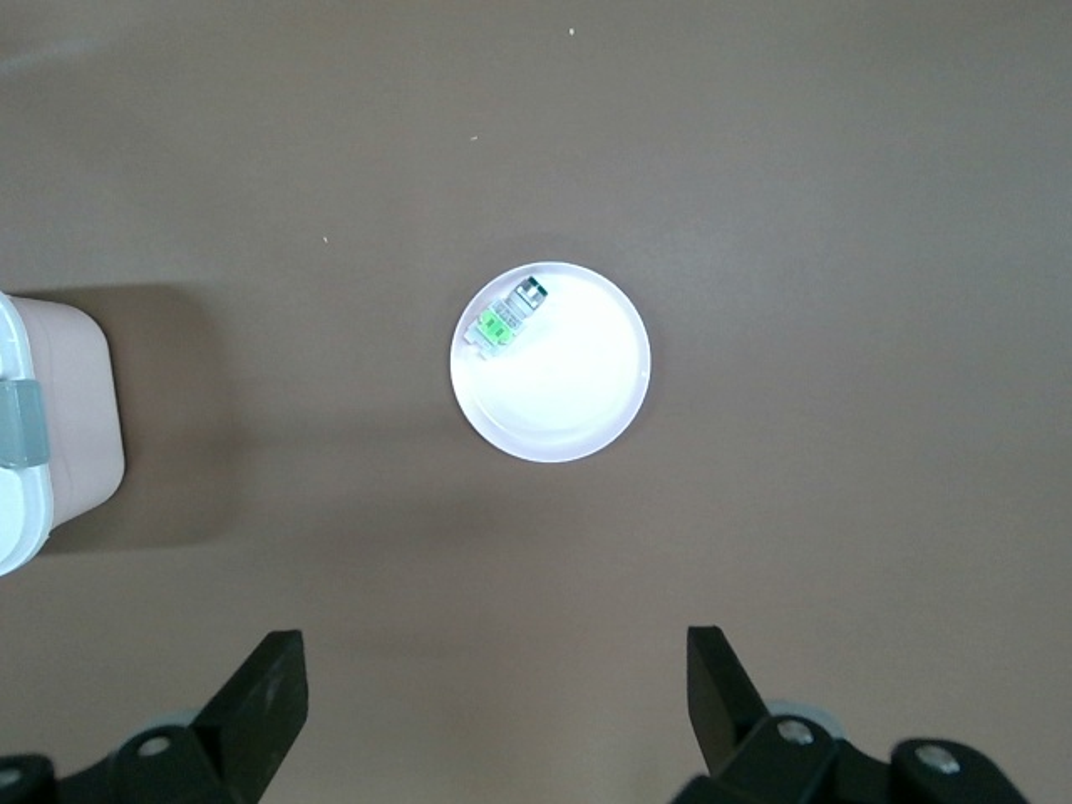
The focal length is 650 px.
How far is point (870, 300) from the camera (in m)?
0.60
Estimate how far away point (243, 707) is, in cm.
11.7
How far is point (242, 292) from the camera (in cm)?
61.3
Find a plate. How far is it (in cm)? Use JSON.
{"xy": [563, 389], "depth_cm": 61.4}
